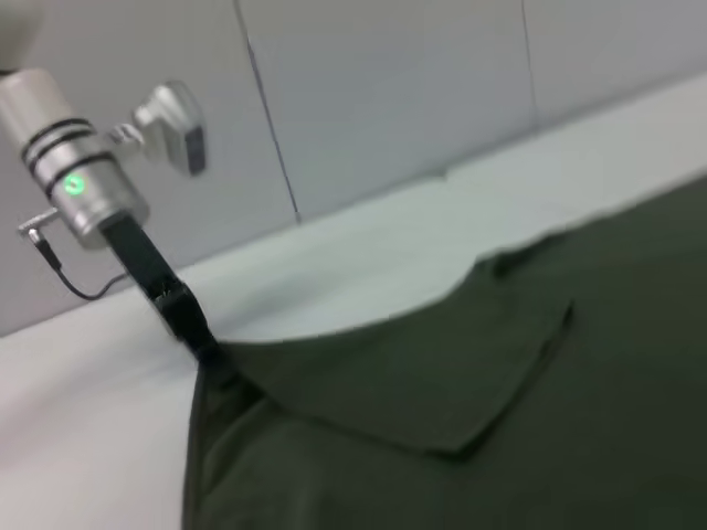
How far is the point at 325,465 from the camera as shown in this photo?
1.394 feet

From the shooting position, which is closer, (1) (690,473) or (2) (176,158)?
(1) (690,473)

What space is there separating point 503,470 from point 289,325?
0.947 feet

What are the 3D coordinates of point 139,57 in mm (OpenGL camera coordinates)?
(-246, 233, -754)

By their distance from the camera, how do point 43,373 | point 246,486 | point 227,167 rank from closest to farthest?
point 246,486
point 43,373
point 227,167

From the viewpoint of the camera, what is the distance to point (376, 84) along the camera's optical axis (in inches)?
34.88

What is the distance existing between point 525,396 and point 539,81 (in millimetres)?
681

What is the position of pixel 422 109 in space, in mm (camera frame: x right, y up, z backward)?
(86, 217, -927)

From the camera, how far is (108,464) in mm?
491

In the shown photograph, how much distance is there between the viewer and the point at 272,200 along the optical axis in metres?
0.87

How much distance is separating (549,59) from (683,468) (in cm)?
76.6

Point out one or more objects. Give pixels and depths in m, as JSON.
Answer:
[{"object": "pale wall", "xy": [387, 89], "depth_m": 0.895}]

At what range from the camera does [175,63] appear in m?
0.77

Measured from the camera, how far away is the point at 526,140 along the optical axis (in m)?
1.02

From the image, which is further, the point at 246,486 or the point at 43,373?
the point at 43,373

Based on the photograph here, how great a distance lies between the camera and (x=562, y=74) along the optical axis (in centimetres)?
100.9

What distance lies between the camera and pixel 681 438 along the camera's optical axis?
372 millimetres

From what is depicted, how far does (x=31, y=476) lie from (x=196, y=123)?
0.30 m
